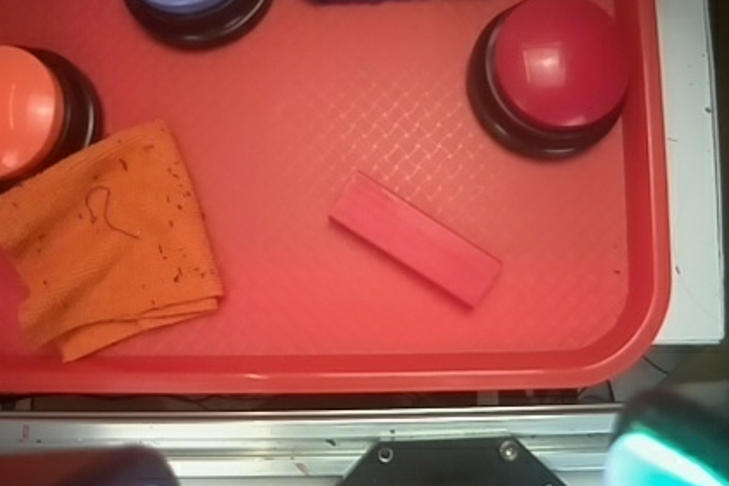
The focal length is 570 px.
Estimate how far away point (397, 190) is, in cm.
30.2
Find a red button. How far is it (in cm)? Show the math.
Position in the image: (554, 66)
Edges: (487, 51), (630, 75)
Size in the image = √((630 - 487)² + (75 - 51)²) = 145 px
True size ≈ 7.3 cm
Distance = focal length × true size / size in the image = 570 × 7.3 / 145 = 28.7 cm
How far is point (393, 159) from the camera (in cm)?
30.2
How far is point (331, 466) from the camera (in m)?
0.272
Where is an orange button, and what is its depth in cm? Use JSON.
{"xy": [4, 111], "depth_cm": 26.0}
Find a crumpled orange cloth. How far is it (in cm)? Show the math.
Position in the image: (107, 235)
Edges: (20, 277), (200, 208)
Size in the image = √((200 - 20)² + (277 - 208)²) = 193 px
True size ≈ 9.7 cm
Distance = focal length × true size / size in the image = 570 × 9.7 / 193 = 28.6 cm
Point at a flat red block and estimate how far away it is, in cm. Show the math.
Position in the image: (414, 238)
Edges: (342, 194), (490, 288)
Size in the image = √((490 - 342)² + (288 - 194)²) = 175 px
True size ≈ 9.0 cm
Distance = focal length × true size / size in the image = 570 × 9.0 / 175 = 29.3 cm
